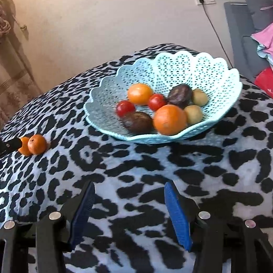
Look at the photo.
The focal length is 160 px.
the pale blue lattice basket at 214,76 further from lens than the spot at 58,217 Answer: Yes.
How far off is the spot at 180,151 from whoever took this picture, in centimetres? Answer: 18.2
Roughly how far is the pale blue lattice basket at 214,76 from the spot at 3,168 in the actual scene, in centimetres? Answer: 47.8
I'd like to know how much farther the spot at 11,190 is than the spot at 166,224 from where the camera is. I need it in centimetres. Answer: 9.6
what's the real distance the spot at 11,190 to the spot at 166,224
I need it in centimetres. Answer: 28.0
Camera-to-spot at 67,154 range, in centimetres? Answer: 24.2
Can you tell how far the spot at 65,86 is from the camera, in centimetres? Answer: 50.3
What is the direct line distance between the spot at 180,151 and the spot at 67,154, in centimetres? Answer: 17.3
